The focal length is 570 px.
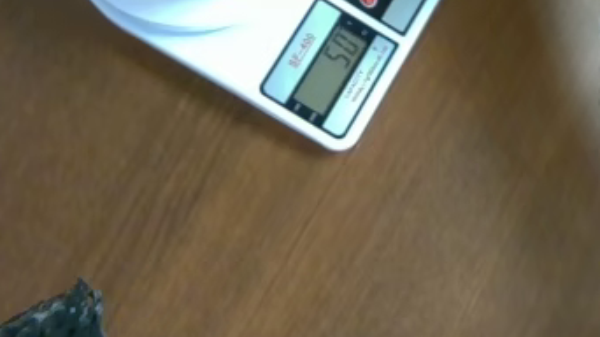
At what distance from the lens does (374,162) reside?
336mm

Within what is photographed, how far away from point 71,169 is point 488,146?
0.24 metres

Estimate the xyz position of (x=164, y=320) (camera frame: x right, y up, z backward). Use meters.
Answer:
(-0.073, -0.083, -0.331)

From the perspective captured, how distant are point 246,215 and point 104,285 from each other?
0.282ft

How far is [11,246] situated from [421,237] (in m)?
0.23

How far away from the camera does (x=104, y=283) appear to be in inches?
13.25

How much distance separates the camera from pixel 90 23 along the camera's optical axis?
0.36 m

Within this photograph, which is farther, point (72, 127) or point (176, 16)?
point (72, 127)

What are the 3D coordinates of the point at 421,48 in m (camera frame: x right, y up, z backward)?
(0.076, 0.075, -0.345)

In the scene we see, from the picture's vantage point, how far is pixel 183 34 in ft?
1.08

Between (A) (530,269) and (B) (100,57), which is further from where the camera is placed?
(B) (100,57)

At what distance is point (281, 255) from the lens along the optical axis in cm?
33.2

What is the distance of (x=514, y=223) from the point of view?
325 millimetres

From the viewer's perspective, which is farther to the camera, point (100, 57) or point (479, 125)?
point (100, 57)

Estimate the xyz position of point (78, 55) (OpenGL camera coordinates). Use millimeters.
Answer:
(-132, 69, -359)

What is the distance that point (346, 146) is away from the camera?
1.062 ft

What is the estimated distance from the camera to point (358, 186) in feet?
1.10

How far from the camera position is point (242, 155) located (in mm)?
342

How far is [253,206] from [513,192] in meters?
0.15

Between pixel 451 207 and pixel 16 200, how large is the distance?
9.81 inches

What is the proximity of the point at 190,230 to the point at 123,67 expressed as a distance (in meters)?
0.11
